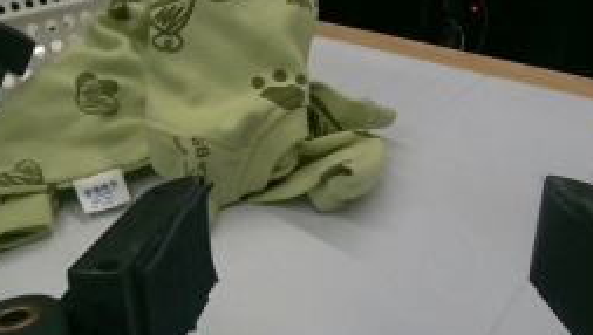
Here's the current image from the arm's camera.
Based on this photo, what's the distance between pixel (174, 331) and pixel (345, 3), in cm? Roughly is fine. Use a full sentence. Between pixel (174, 331) and pixel (345, 3), the distance is 177 cm.
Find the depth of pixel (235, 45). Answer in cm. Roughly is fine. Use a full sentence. Pixel (235, 45) is at a depth of 27 cm.
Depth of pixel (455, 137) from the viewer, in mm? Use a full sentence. The range from the camera to pixel (455, 137) is 345 mm.
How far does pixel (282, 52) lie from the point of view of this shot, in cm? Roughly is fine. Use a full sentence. From the viewpoint of this photo, pixel (282, 52) is 28 cm away.
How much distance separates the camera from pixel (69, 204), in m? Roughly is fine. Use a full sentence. In this image, the depth of pixel (69, 204) is roughly 0.30 m.
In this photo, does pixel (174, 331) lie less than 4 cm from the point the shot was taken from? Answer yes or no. no
